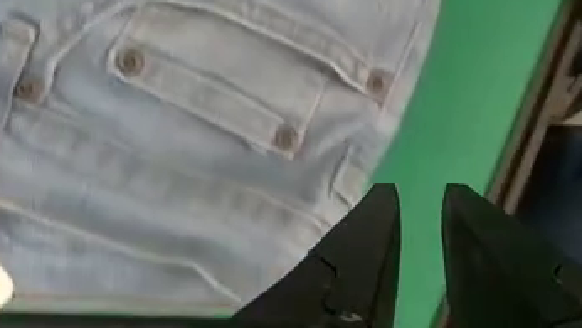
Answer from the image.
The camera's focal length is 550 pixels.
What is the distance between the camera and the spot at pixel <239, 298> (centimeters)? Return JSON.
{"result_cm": 25.1}
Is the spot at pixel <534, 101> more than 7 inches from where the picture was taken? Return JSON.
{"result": true}
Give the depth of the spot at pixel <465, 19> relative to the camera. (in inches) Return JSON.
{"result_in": 10.5}
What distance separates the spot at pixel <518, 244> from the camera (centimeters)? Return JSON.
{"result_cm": 7.6}
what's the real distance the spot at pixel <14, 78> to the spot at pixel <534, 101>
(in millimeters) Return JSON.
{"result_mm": 244}
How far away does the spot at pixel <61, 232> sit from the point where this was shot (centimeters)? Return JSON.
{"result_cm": 22.8}
